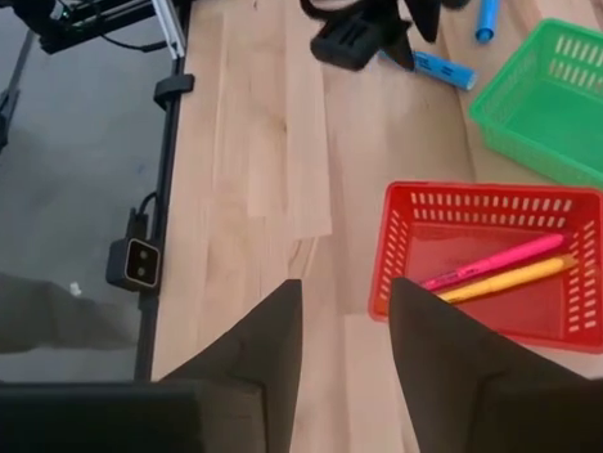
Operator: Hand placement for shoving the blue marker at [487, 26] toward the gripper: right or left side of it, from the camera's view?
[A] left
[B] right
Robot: B
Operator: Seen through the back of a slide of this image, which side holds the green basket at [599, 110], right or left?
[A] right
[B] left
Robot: B
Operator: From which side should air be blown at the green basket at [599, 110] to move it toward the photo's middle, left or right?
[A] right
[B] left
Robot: A
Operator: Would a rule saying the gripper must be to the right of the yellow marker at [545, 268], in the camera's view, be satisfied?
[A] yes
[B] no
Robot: B
